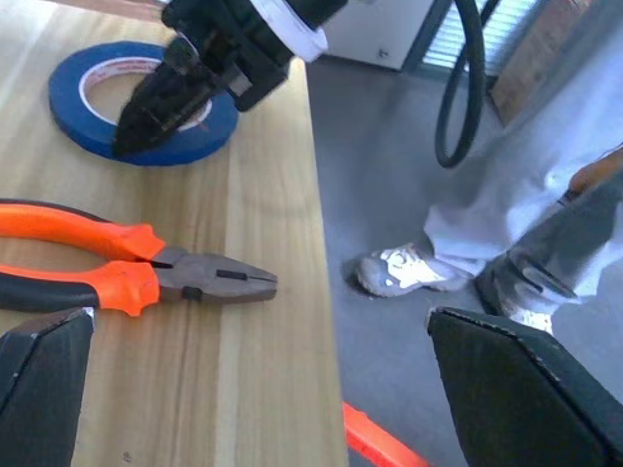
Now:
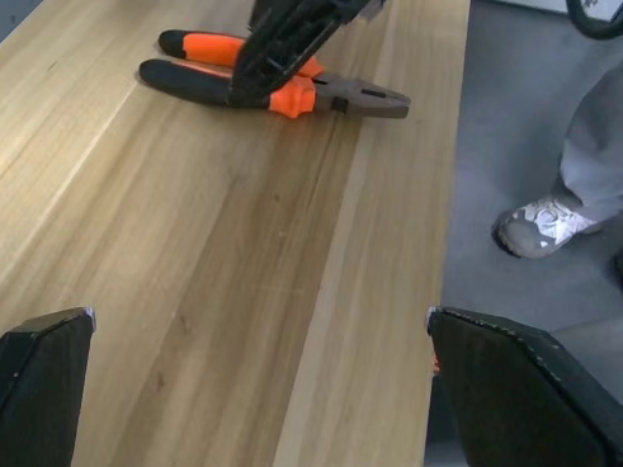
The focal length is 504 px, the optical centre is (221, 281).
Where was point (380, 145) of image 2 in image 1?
[247, 338]
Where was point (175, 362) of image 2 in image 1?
out of view
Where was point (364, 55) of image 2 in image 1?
[210, 201]
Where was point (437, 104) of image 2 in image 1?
[302, 263]
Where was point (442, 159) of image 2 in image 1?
[322, 344]
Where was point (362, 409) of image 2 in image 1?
out of view
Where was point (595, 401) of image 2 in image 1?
on the gripper
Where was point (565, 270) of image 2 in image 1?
[409, 304]
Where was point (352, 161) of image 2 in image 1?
[217, 373]
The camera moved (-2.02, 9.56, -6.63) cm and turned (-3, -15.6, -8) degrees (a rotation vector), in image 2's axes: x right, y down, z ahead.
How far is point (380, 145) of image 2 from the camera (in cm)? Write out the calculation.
Match in image 1: (247, 338)
Lens distortion: small
With the camera's turn undone = (247, 338) rotated by (3, 15.6, 8) degrees = (382, 327)
Disparity in y = 327 - 145 = 182 px
Pixels from centre = 327 - 281 = 46 px
Depth = (focal length * move down - pixels from centre * move ahead) / disparity = (504 * 9.56 - 46 * (-6.63)) / 182 = (4818.24 - (-304.98)) / 182 = 5123.22 / 182 = 28.1 cm
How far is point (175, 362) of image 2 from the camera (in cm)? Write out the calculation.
Match in image 1: out of view, so can't triangulate
Estimated depth ≈ 20.6 cm
